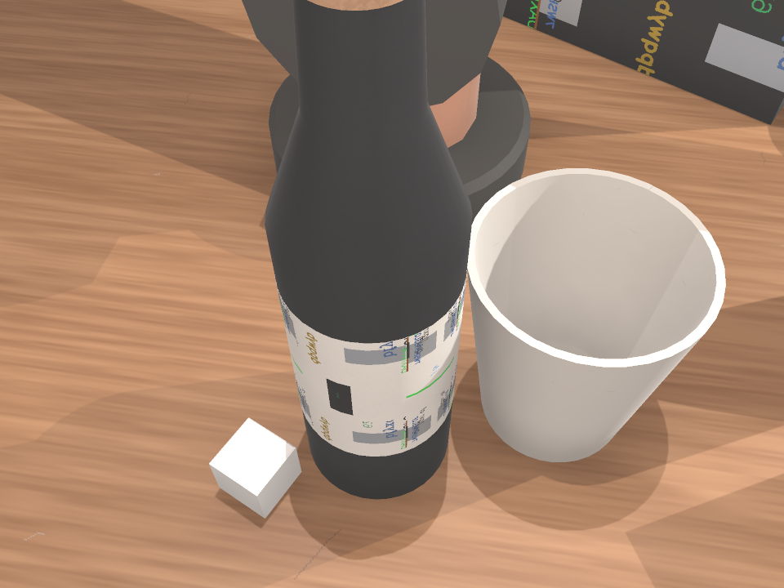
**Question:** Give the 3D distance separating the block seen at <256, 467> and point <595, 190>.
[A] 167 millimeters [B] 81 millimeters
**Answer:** [A]

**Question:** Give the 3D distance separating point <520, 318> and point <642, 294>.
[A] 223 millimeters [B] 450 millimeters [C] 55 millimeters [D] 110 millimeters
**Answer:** [C]

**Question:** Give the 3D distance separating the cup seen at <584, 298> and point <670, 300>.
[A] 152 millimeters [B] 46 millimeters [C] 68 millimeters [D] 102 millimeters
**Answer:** [B]

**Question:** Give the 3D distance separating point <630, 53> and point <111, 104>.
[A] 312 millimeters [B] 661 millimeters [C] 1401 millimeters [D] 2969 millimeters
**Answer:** [A]

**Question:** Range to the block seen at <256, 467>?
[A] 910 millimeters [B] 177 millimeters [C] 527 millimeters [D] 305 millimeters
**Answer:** [D]

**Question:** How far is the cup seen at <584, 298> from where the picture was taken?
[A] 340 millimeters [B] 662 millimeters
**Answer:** [A]

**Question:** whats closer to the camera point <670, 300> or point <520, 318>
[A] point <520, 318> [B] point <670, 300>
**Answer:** [B]

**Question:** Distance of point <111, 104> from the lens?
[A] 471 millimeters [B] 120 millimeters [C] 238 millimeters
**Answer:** [A]

